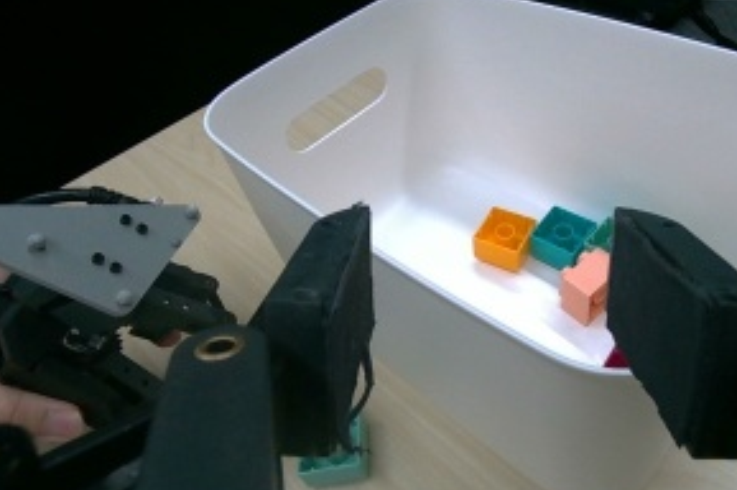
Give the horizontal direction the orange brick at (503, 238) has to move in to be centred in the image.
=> left
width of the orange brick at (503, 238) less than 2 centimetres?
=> nope
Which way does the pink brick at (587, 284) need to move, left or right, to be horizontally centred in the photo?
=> left
